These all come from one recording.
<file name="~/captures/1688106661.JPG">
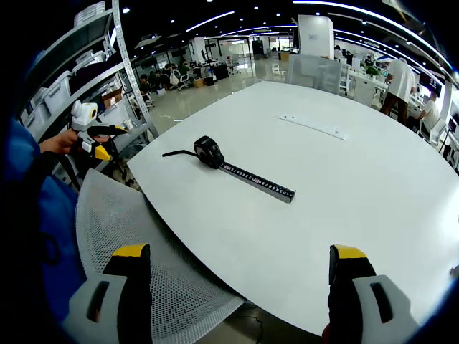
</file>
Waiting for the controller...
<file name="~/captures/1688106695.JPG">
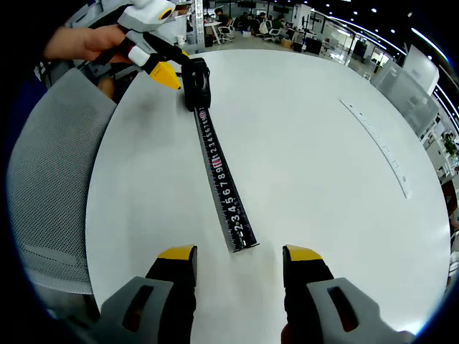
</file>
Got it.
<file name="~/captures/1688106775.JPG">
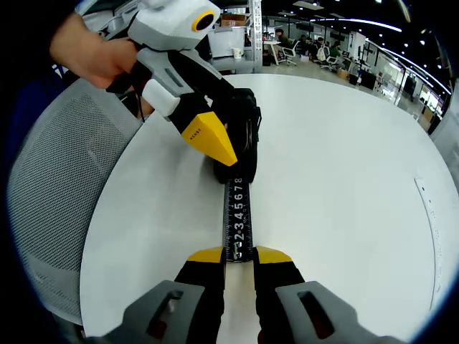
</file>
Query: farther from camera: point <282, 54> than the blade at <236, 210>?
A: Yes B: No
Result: A
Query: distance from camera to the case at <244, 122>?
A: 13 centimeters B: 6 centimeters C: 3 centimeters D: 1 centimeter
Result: A
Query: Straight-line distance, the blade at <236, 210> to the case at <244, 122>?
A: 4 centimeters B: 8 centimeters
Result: B
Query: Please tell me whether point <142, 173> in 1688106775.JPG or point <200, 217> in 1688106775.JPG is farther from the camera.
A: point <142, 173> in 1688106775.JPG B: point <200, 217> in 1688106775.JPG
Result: A
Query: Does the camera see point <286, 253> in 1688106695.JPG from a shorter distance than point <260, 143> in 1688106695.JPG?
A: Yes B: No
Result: A
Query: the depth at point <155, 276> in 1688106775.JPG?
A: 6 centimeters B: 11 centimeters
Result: B
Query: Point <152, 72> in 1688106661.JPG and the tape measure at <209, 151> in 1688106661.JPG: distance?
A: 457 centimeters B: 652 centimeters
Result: B
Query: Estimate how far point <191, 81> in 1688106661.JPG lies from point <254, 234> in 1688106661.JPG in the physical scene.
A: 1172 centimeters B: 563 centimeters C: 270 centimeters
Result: B
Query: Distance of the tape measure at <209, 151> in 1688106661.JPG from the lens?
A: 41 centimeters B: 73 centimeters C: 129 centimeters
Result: A
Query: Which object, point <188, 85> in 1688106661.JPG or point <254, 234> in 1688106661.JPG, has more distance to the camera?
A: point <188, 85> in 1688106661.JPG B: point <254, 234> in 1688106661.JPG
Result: A
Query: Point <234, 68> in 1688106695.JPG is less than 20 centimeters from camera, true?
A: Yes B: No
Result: B
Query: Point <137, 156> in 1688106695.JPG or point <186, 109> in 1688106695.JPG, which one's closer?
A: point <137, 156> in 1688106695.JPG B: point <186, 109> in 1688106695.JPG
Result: A
